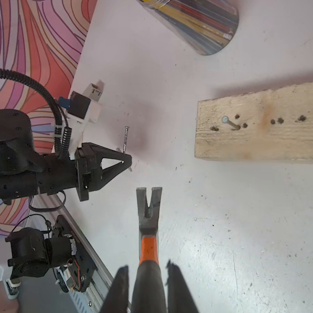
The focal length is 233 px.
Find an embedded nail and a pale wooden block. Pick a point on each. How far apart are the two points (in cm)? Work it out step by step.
Embedded nail: at (228, 121), depth ≈ 29.7 cm
Pale wooden block: at (297, 126), depth ≈ 25.5 cm
Gap across the image ≈ 6.3 cm
Depth gap = 29.7 − 25.5 = 4.2 cm
Total distance = √(gap across the image² + depth gap²) = √(6.3² + 4.2²) = 7.6 cm
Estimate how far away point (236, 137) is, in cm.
30.0
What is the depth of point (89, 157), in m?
0.352
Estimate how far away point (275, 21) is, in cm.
32.4
